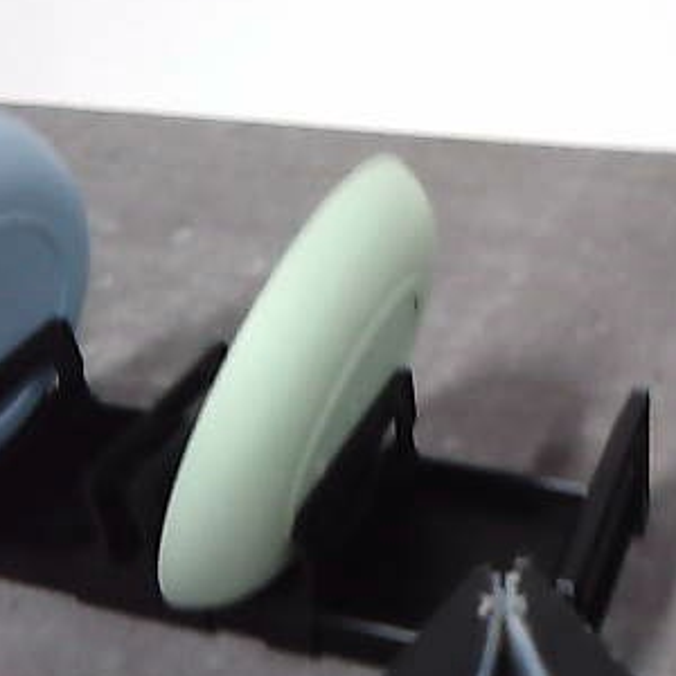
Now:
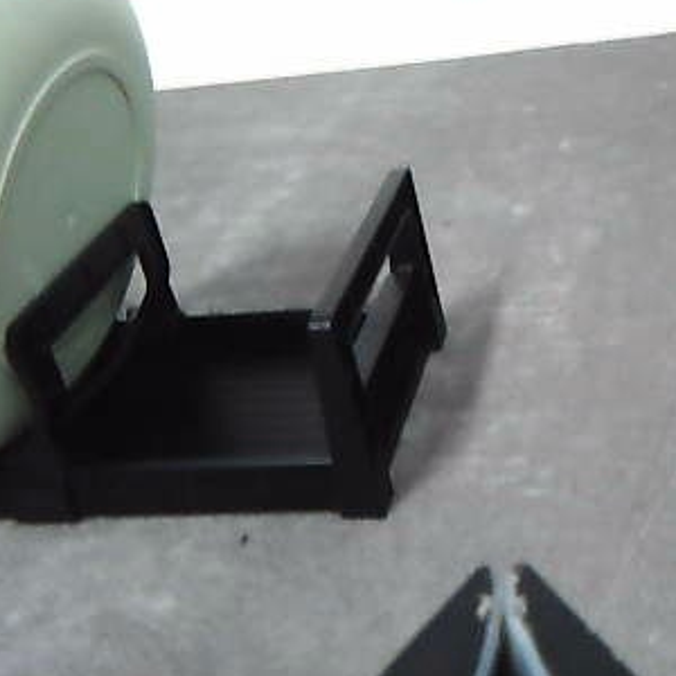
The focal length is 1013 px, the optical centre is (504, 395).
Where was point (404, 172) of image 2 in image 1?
[644, 397]
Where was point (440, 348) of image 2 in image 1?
[642, 534]
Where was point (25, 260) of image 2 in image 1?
[320, 457]
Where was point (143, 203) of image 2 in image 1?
[407, 369]
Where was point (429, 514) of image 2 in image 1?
out of view
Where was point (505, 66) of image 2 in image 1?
out of view
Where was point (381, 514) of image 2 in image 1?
out of view
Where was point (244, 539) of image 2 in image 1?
out of view
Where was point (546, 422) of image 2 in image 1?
out of view
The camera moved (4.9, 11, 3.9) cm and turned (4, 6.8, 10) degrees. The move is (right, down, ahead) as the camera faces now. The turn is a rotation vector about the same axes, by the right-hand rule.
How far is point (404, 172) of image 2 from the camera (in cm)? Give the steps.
Match in image 1: (644, 397)
Lens distortion: small
Corrected for the turn = (644, 397) rotated by (-4, -6.8, -10) degrees = (528, 453)
Parallax in y = 453 − 172 = 281 px
Pixels from centre = 453 − 395 = 58 px
Depth = (focal length × move down − pixels from centre × move ahead) / parallax = (1013 × 11 − 58 × 3.9) / 281 = (11143 − 226.2) / 281 = 10916.8 / 281 = 38.8 cm
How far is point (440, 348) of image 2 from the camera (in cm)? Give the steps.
Match in image 1: (642, 534)
Lens distortion: small
Corrected for the turn = (642, 534) rotated by (-4, -6.8, -10) degrees = (551, 589)
Parallax in y = 589 − 348 = 241 px
Pixels from centre = 589 − 395 = 194 px
Depth = (focal length × move down − pixels from centre × move ahead) / parallax = (1013 × 11 − 194 × 3.9) / 241 = (11143 − 756.6) / 241 = 10386.4 / 241 = 43.1 cm
